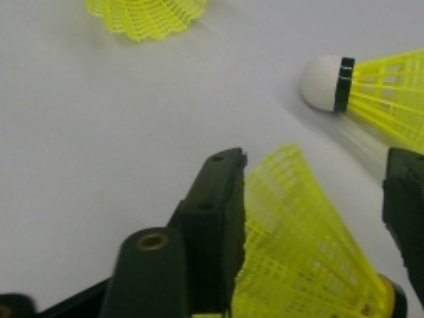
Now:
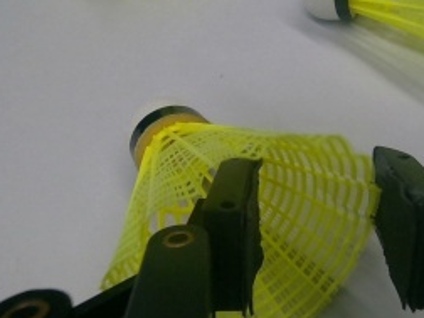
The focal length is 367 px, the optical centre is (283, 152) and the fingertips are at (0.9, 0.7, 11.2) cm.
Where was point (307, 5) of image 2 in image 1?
[305, 94]
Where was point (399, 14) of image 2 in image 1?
[391, 120]
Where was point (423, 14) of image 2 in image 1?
[415, 119]
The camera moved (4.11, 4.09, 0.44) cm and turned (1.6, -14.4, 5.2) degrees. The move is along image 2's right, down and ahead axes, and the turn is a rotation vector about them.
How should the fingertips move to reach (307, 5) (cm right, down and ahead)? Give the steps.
Same point in image 1: (305, 94)
Lens distortion: small
With the camera's turn undone = (305, 94) rotated by (-1.6, 14.4, -5.2) degrees = (395, 96)
Parallax in y = 96 - 5 = 91 px
Pixels from centre = 96 - 152 = -56 px
Depth = (focal length × move down - pixels from centre × move ahead) / parallax = (367 × 4.09 - (-56) × 0.44) / 91 = (1501.03 - (-24.64)) / 91 = 1525.67 / 91 = 16.8 cm
Right of the camera = (x - centre x) × depth / focal length = (307 - 283) × 16.8 / 367 = 1.1 cm
Down from the camera = (y - centre y) × depth / focal length = (5 - 152) × 16.8 / 367 = -6.7 cm
Offset = (right, down, depth) - fingertips = (1.1, -6.7, 16.8) - (0.9, 0.7, 11.2) = (0.2, -7.4, 5.6) cm
Is that point where the fingertips would close? no
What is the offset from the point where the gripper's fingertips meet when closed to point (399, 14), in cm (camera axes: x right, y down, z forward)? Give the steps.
Same point in image 1: (391, 120)
Lens distortion: small
With the camera's turn undone = (391, 120) rotated by (-1.6, 14.4, -5.2) degrees = (498, 112)
Parallax in x = 498 - 399 = 99 px
Pixels from centre = 498 - 283 = 215 px
Depth = (focal length × move right - pixels from centre × move ahead) / parallax = (367 × 4.11 - 215 × 0.44) / 99 = (1508.37 - 94.6) / 99 = 1413.77 / 99 = 14.3 cm
Right of the camera = (x - centre x) × depth / focal length = (399 - 283) × 14.3 / 367 = 4.5 cm
Down from the camera = (y - centre y) × depth / focal length = (14 - 152) × 14.3 / 367 = -5.4 cm
Offset = (right, down, depth) - fingertips = (4.5, -5.4, 14.3) - (0.9, 0.7, 11.2) = (3.6, -6.1, 3.1) cm
Is that point where the fingertips would close? no
